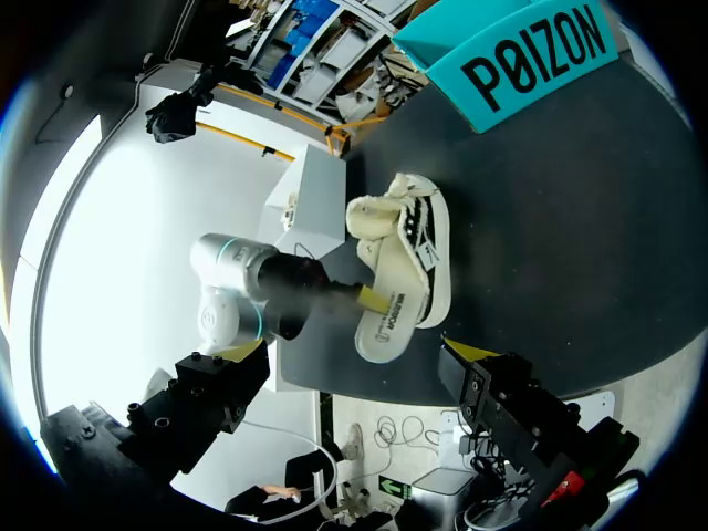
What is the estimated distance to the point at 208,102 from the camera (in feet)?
4.418

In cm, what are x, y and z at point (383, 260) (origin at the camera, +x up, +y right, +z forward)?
(0.3, 3.8, 32.2)

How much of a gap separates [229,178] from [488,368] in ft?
6.847

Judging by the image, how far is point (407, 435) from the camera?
1.039 m

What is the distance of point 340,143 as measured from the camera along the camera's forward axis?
7.524 ft

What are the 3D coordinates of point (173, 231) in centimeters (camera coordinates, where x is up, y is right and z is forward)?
(22.4, -132.1, 130.0)

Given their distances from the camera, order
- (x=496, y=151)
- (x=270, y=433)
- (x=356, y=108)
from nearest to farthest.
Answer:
1. (x=496, y=151)
2. (x=270, y=433)
3. (x=356, y=108)

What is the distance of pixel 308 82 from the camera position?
5.477ft

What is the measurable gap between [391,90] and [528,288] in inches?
72.37

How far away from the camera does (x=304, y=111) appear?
83.44 inches

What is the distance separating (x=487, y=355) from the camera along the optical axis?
0.078 meters

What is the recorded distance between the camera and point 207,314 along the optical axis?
13.22 inches

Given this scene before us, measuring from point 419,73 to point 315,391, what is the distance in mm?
2579

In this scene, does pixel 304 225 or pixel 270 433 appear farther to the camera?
pixel 270 433

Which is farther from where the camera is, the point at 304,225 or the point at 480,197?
the point at 304,225

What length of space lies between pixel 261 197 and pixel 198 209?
55.8 centimetres

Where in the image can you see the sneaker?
[404, 259]

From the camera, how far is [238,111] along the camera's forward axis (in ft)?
5.468
